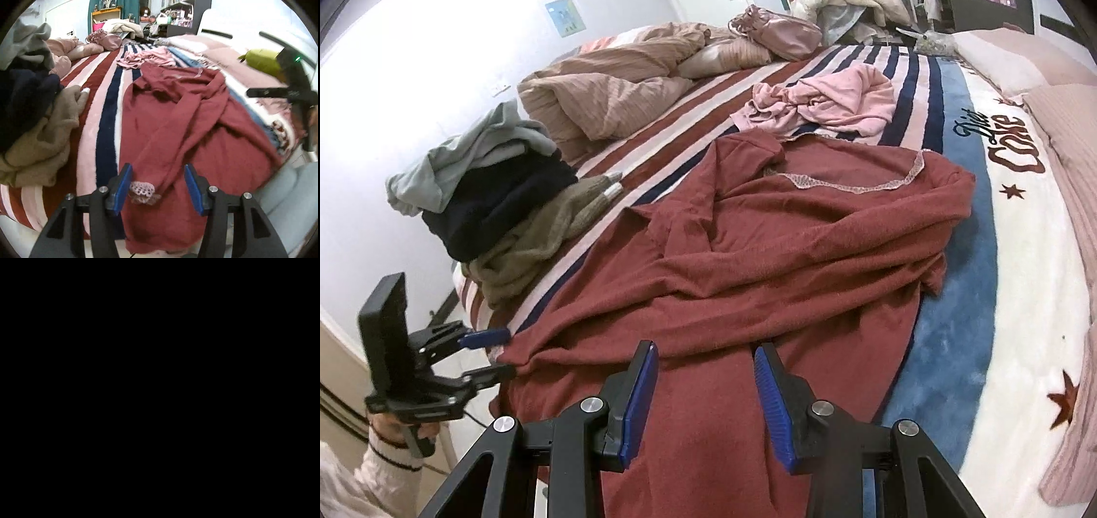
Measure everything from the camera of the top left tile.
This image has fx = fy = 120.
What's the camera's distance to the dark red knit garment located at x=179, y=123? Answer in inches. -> Roughly 6.8 in
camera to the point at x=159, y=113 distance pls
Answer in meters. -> Roughly 0.226 m
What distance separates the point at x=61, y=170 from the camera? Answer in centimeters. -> Roughly 13.7 cm
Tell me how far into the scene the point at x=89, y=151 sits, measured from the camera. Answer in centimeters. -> Roughly 16.9 cm
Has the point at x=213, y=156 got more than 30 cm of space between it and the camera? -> No
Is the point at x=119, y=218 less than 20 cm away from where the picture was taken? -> Yes
